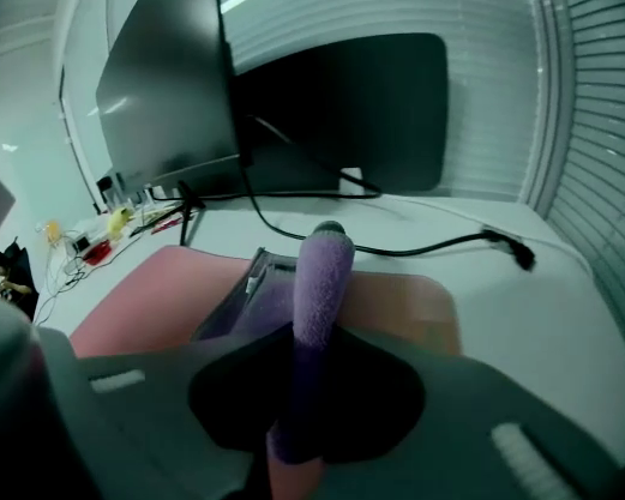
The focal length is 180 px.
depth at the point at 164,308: 181 millimeters
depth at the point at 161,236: 351 millimeters
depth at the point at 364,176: 293 millimeters
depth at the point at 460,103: 198 millimeters
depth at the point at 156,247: 315 millimeters
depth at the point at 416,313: 140 millimeters
